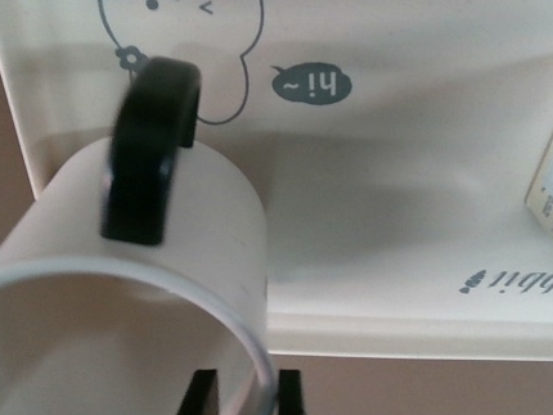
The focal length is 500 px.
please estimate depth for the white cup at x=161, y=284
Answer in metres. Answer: 0.127 m
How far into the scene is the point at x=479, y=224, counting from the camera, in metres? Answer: 0.219 m
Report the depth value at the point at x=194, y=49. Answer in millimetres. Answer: 171 mm
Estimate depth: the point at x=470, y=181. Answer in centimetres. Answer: 20.6 cm
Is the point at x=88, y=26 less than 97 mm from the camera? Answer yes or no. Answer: No
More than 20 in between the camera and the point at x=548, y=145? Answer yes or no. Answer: No
